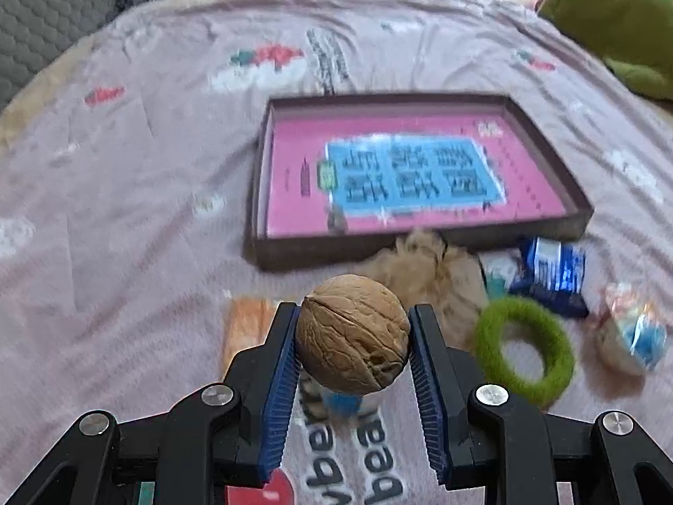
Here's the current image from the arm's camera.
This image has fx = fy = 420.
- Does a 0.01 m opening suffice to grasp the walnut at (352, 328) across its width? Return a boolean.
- false
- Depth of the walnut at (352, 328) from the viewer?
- about 0.098 m
